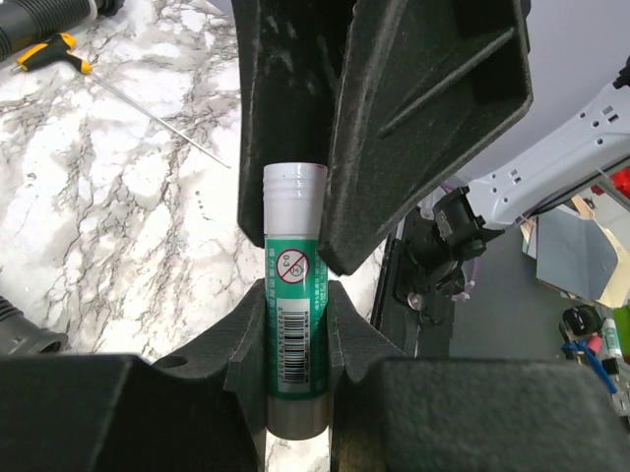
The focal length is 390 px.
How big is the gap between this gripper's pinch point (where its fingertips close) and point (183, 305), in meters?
0.293

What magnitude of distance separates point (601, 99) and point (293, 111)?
0.395 metres

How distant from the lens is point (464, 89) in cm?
11.8

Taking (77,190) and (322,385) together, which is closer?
(322,385)

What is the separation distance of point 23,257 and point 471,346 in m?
0.578

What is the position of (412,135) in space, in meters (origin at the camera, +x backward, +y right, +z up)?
(-0.107, 0.026, 0.029)

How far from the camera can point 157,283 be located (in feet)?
1.318

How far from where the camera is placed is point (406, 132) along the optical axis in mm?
105

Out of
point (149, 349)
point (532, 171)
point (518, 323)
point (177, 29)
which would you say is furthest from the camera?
point (518, 323)

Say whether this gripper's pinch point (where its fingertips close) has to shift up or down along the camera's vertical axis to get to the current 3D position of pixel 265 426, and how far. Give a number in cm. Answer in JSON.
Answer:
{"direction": "down", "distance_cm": 3.9}

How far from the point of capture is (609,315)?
2.740ft

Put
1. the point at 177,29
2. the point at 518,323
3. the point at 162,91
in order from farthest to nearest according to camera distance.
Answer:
the point at 518,323 > the point at 177,29 > the point at 162,91

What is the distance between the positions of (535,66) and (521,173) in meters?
0.320

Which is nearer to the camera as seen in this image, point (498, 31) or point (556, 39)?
point (498, 31)

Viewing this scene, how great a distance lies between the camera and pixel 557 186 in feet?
1.397

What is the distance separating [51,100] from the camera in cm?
43.8

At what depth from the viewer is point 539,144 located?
0.431 metres

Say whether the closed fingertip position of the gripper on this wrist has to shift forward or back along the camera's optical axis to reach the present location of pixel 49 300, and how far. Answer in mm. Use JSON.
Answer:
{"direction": "forward", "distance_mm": 197}

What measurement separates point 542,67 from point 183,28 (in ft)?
1.946

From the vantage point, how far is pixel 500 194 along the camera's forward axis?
46.3 cm

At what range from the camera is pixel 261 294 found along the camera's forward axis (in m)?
0.127

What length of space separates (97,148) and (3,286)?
7.11 inches

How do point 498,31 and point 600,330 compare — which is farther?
point 600,330

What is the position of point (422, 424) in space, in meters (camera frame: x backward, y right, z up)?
(-0.034, 0.009, -0.016)

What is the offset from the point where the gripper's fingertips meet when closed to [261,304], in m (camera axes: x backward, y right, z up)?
(0.033, -0.010, 0.000)

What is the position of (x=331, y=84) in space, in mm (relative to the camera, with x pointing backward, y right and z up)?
(-133, 4, 54)

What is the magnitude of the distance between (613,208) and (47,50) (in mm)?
2752
